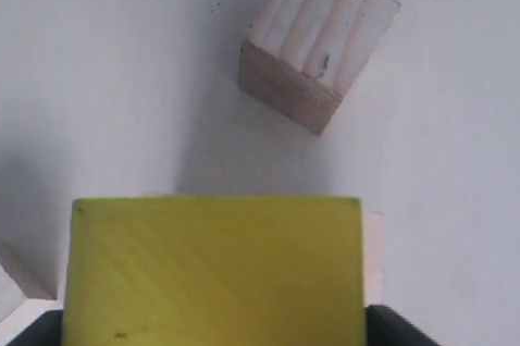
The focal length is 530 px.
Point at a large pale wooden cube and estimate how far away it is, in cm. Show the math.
Location: (316, 34)
Edge pixels: (262, 10), (361, 70)
Size in pixels = √((361 - 262)² + (70 - 10)²) = 116 px
Physical size ≈ 4.9 cm
Depth = focal length · physical size / size in pixels = 530 · 4.9 / 116 = 22.4 cm
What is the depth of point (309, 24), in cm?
22.8
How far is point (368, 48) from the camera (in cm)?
22.5
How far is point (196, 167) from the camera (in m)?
0.27
